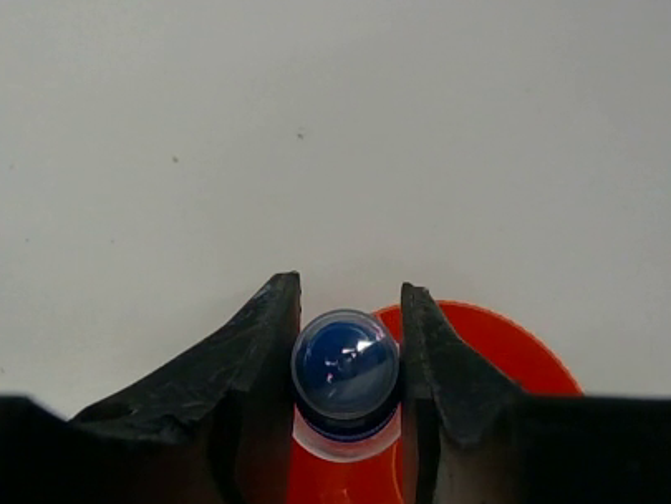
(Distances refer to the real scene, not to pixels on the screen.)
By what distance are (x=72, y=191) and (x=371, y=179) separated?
0.18m

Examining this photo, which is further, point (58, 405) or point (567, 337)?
point (567, 337)

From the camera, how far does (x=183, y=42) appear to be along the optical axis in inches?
17.51

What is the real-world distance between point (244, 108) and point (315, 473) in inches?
9.75

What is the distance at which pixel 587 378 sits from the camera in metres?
0.40

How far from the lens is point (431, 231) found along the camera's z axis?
0.42 m

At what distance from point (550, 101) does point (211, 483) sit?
46.7 cm

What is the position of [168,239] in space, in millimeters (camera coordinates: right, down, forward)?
(-98, -8, 389)

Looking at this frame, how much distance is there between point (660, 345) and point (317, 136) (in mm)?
265

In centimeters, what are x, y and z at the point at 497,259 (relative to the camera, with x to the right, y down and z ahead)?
(10.6, 0.5, 42.0)

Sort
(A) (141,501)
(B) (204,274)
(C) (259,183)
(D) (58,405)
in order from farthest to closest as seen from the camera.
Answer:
(C) (259,183)
(B) (204,274)
(D) (58,405)
(A) (141,501)

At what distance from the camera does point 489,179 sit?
17.48 inches

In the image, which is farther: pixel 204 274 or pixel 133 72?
pixel 133 72

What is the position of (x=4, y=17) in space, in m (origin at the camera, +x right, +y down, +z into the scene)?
(-0.216, -0.153, 0.429)

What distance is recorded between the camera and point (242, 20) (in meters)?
0.46

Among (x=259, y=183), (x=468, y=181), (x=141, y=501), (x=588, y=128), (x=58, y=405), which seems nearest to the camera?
(x=141, y=501)

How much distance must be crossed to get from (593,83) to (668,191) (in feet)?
0.34

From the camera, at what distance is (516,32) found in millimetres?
502

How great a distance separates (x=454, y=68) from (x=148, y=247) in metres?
0.26

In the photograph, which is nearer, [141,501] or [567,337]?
[141,501]

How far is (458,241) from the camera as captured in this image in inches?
16.57

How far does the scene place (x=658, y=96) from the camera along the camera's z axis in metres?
0.50

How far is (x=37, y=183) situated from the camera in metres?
0.39
